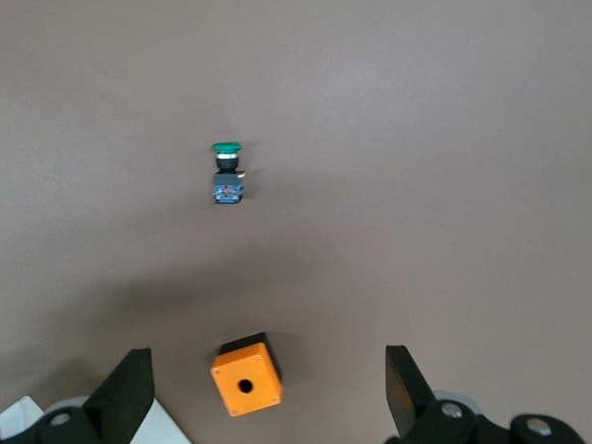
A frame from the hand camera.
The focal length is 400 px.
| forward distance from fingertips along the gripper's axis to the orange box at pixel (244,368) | 345 millimeters |
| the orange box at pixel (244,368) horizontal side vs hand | left |
